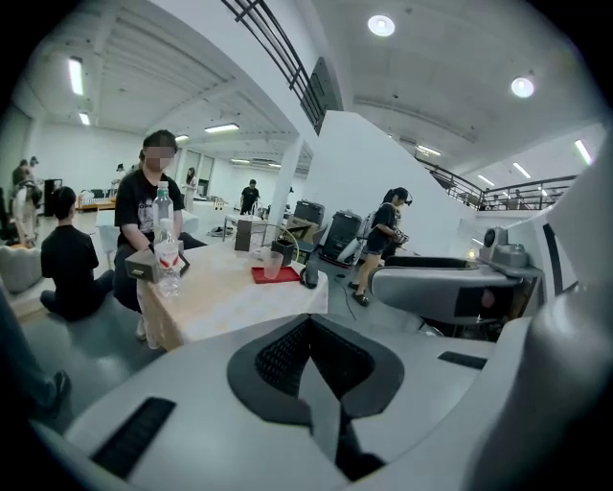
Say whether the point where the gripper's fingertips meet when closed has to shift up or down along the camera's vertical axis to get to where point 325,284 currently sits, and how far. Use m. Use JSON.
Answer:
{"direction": "down", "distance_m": 0.139}

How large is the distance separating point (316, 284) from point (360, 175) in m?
3.23

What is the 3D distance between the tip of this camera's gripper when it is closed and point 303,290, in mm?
474

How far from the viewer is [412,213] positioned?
9.325ft

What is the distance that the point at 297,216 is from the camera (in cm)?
293.4

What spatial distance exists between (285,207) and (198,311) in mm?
2986

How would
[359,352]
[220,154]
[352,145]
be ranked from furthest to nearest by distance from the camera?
[220,154] > [352,145] > [359,352]

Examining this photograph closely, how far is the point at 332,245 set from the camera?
2.79 metres

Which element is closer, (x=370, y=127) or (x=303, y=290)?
(x=303, y=290)

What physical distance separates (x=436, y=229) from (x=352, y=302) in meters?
2.85

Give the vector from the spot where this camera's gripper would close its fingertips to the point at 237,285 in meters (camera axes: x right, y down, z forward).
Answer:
(-0.260, 0.091, 0.366)

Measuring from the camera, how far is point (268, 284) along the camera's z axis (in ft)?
1.77

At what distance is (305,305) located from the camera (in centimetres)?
48.0

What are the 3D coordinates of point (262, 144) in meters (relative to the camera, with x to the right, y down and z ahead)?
(-1.375, -3.096, 3.819)

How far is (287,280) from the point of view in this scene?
595 millimetres

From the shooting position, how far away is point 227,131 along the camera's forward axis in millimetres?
3138

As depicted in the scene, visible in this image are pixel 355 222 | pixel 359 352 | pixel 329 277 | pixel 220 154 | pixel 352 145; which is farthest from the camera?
pixel 220 154

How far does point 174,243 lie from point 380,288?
45.8 centimetres

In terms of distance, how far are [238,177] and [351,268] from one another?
5.49m

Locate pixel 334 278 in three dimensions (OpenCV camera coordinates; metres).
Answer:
(0.422, 0.525, 2.200)

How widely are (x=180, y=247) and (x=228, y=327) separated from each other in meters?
0.44

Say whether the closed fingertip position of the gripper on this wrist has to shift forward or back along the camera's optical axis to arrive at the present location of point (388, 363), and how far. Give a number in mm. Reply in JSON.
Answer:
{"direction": "back", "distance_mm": 63}

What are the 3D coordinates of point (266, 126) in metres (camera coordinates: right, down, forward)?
(-0.956, -2.779, 2.753)

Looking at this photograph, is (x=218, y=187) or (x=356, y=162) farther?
(x=218, y=187)

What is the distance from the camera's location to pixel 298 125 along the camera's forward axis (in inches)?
91.50

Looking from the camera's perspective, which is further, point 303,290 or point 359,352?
point 303,290

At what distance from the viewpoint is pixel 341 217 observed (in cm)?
267.5
